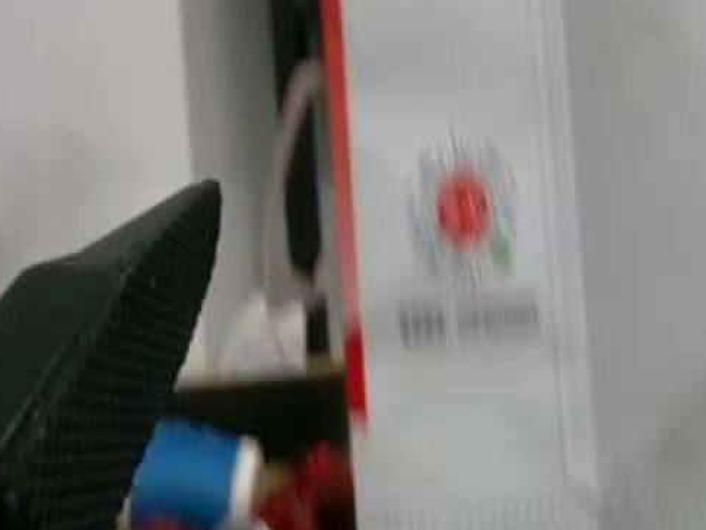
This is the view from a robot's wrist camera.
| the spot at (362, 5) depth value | 29.2 centimetres |
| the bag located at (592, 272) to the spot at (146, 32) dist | 80.5 centimetres |
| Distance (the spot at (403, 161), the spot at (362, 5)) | 5.2 centimetres |
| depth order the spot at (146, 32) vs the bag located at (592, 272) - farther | the spot at (146, 32) |
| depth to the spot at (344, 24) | 29.3 centimetres |
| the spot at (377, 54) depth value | 29.2 centimetres |
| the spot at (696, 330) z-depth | 26.3 centimetres |
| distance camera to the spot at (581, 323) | 27.7 centimetres |
